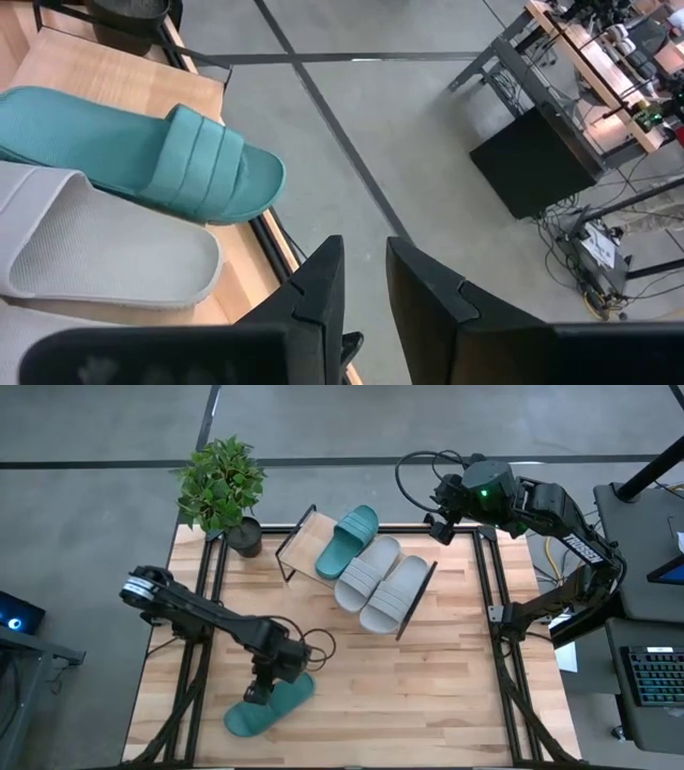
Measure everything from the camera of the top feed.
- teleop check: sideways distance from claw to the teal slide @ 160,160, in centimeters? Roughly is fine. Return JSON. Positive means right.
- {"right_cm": -17}
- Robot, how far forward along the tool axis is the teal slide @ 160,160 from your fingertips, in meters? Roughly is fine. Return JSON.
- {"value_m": 0.20}
